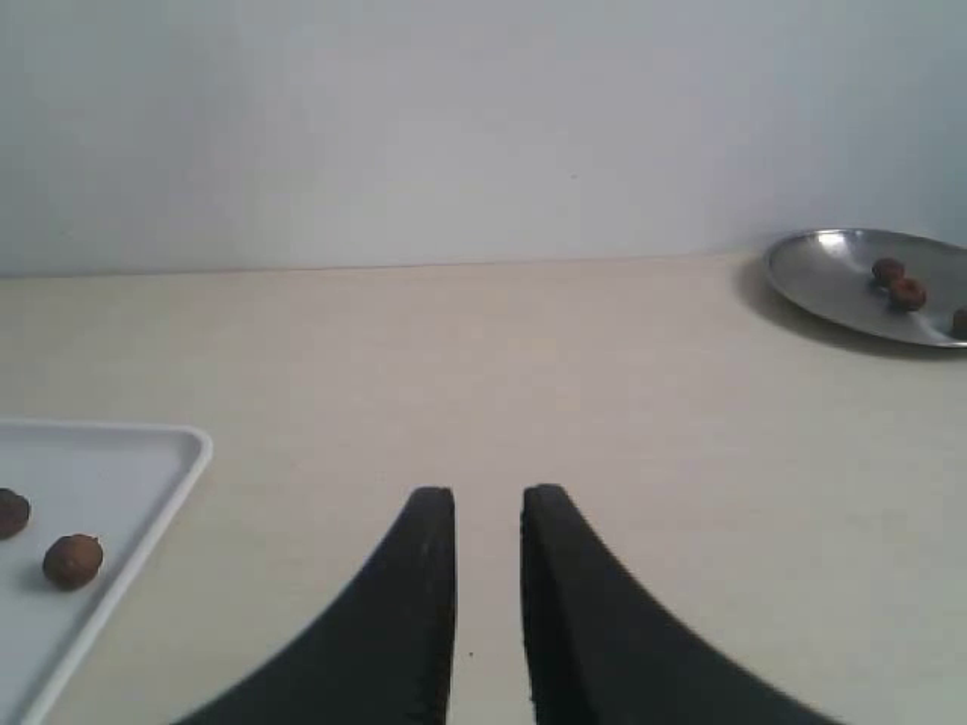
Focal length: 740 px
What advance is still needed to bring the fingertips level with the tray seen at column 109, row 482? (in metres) 0.273 metres
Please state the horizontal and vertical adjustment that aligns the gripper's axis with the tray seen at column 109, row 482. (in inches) 8.3 inches to the left, then 6.1 inches down
